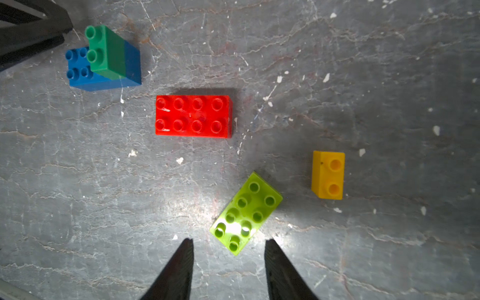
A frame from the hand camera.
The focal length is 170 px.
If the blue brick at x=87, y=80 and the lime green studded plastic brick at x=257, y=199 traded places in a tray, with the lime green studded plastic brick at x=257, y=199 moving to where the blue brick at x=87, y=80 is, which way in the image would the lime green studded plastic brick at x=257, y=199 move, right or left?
left

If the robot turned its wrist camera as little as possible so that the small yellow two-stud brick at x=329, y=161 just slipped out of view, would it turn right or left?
left

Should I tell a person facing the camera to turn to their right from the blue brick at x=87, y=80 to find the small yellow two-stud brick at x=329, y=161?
no

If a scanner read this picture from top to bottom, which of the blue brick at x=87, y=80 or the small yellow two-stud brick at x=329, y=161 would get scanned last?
the small yellow two-stud brick

